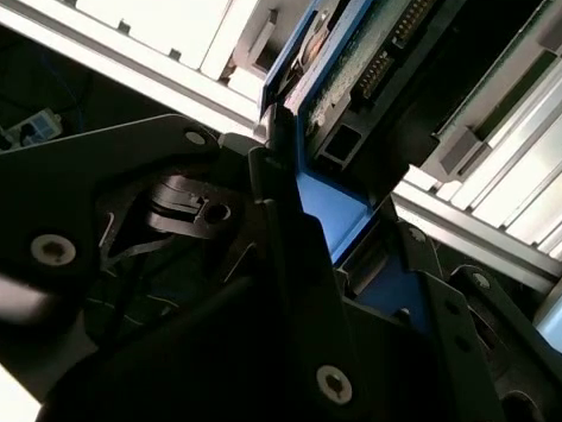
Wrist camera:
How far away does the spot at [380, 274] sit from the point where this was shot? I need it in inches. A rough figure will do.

Roughly 5 in from the viewpoint.

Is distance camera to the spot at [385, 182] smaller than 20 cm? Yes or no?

Yes

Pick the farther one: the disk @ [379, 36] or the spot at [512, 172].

The spot at [512, 172] is the farther one.

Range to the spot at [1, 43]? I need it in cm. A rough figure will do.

114 cm from the camera.

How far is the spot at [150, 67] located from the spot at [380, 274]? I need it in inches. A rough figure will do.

Straight line: 11 in.

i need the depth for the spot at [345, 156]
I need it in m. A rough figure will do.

I'd say 0.13 m.

